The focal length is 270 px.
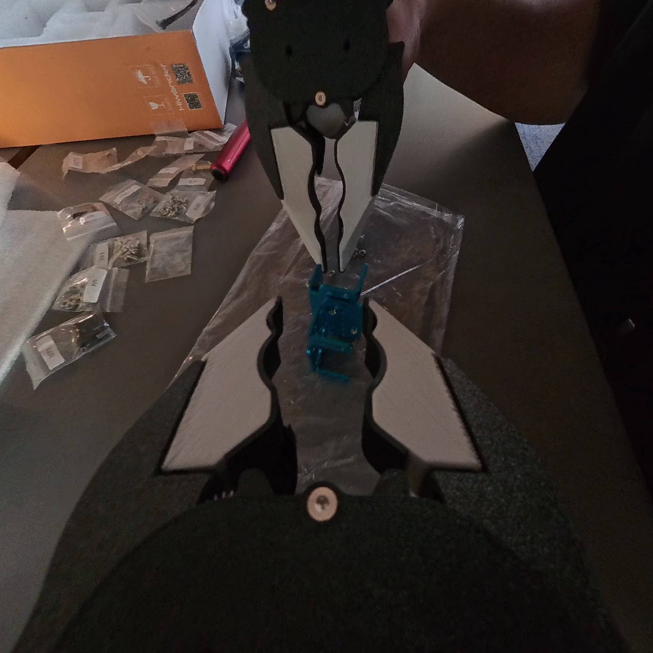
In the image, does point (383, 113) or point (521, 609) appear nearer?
point (521, 609)

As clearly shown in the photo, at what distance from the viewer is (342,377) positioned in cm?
18.8

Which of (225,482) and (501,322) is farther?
(501,322)

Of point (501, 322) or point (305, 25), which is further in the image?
point (501, 322)

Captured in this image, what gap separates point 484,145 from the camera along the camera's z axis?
31.6 centimetres

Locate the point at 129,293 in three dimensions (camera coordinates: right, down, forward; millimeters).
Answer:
(-167, -28, 232)

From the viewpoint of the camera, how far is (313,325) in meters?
0.162

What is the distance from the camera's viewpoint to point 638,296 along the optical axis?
16.5 cm

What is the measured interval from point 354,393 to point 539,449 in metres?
0.118

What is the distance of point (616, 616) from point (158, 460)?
225 millimetres

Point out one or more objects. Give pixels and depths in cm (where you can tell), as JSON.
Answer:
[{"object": "orange box", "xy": [106, 84], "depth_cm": 29.3}, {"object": "clear plastic sheet", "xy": [406, 254]}, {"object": "blue metal bracket assembly", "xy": [334, 323], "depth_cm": 17.6}]

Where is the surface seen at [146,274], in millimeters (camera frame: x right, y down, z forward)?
(-158, -46, 240)

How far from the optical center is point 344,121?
0.181 m

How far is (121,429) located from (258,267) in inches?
6.06

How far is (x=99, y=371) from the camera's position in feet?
0.657

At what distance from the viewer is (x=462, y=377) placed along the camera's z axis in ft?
0.281

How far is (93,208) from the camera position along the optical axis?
271mm
